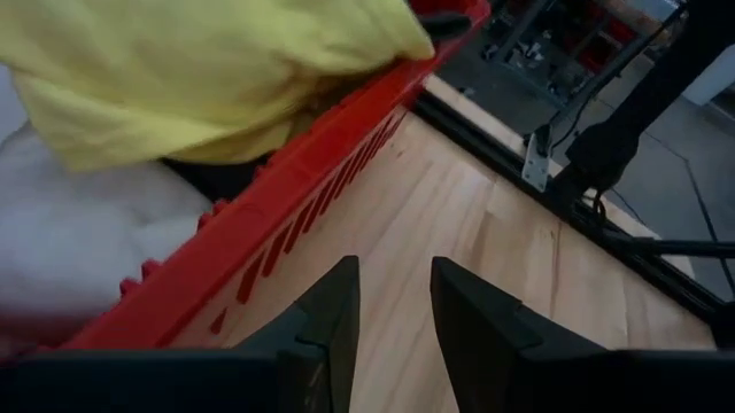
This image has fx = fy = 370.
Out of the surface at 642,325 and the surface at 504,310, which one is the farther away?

I think the surface at 642,325.

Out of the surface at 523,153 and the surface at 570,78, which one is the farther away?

I think the surface at 570,78.

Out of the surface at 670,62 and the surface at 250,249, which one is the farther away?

I think the surface at 670,62.

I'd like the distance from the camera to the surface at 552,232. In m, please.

Depth: 0.651 metres.

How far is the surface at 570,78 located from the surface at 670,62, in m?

I'd say 3.071 metres.

